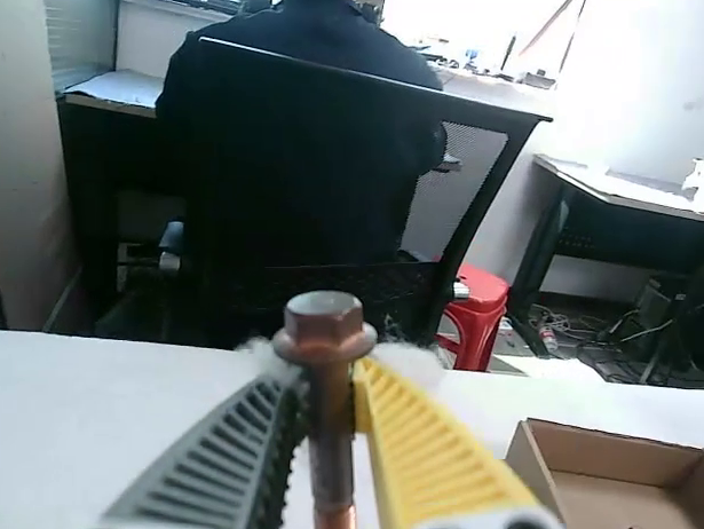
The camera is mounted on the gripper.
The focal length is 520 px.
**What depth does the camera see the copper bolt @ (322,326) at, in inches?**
4.4in

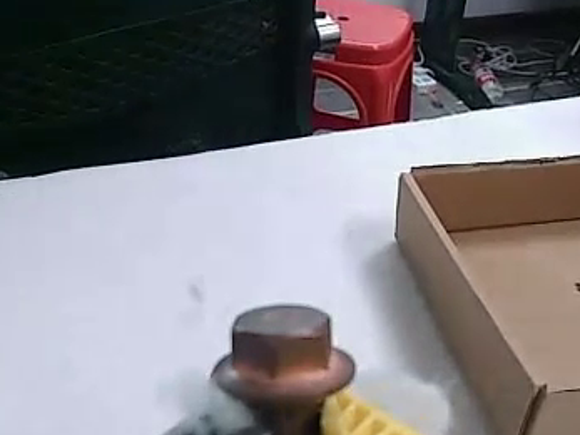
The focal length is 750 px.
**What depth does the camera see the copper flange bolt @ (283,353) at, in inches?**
4.1in

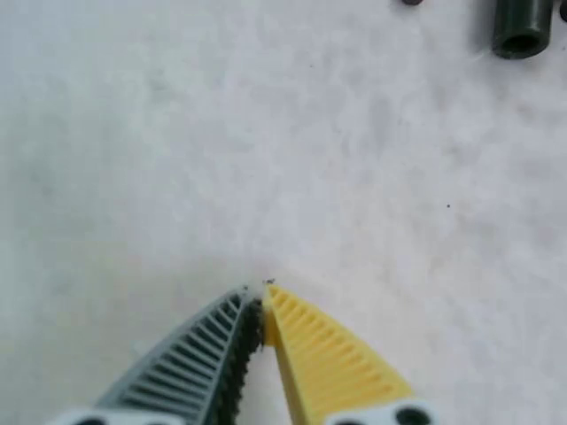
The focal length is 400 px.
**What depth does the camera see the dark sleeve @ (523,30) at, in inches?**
5.6in

